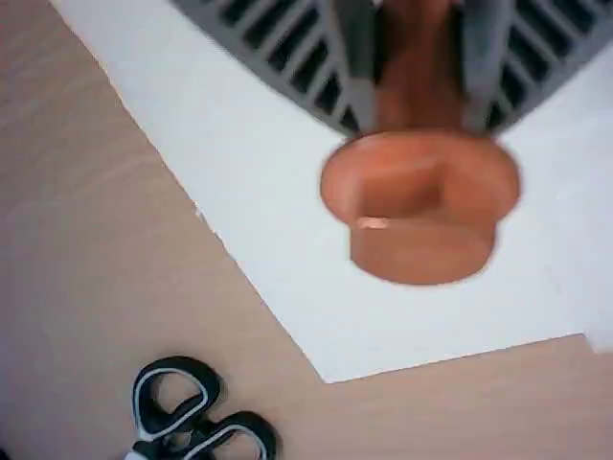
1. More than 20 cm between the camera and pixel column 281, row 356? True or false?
True.
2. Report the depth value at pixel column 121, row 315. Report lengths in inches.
9.4 in.
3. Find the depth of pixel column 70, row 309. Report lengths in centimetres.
23.7 cm.
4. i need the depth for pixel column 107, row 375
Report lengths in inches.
9.5 in.
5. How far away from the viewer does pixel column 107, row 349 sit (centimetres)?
23.9 cm.
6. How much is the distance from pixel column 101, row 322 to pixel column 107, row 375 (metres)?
0.029 m.
